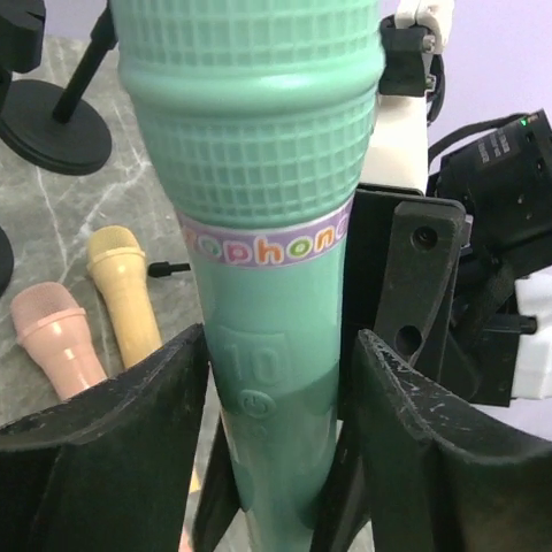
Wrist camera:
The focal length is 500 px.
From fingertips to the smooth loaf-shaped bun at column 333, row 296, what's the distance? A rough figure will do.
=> The camera can't see the smooth loaf-shaped bun from here.
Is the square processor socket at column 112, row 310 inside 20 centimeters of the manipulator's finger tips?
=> I can't answer that: there isn't a square processor socket in the photo.
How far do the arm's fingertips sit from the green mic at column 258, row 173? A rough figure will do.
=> Around 8 centimeters, I'd say.
